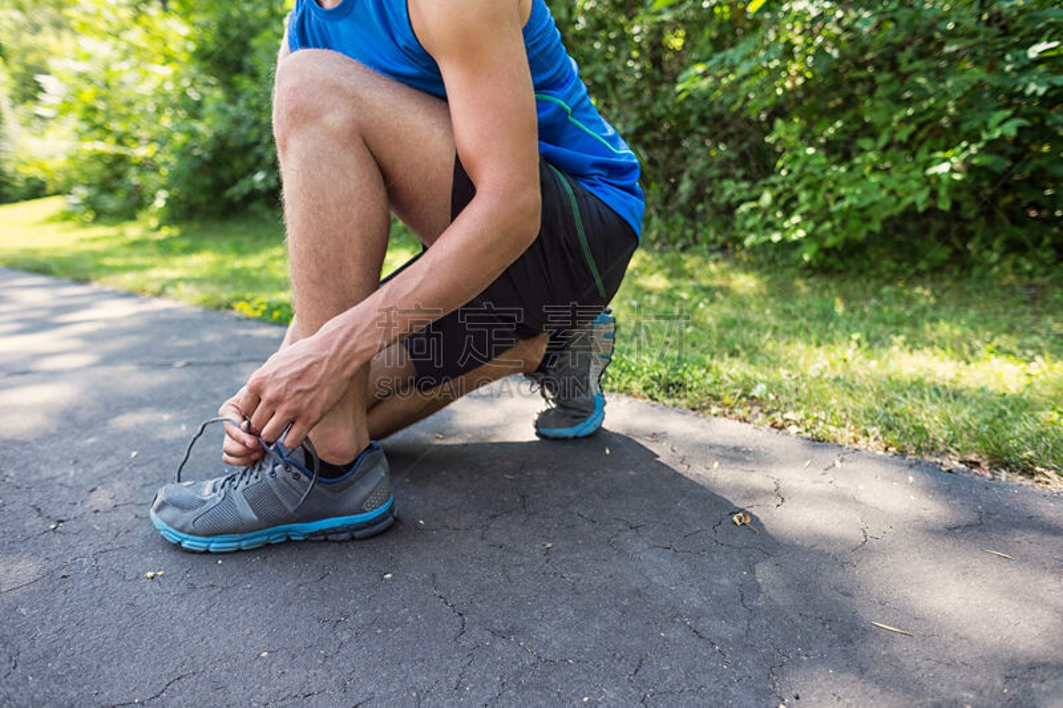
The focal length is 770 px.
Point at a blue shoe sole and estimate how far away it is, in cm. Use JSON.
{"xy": [285, 531], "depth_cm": 94.1}
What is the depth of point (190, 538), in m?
0.924
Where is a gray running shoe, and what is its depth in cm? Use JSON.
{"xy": [277, 501], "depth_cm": 92.6}
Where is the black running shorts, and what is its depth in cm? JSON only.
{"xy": [530, 282], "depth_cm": 98.5}
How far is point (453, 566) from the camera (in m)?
0.889
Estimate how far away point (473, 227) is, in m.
0.817
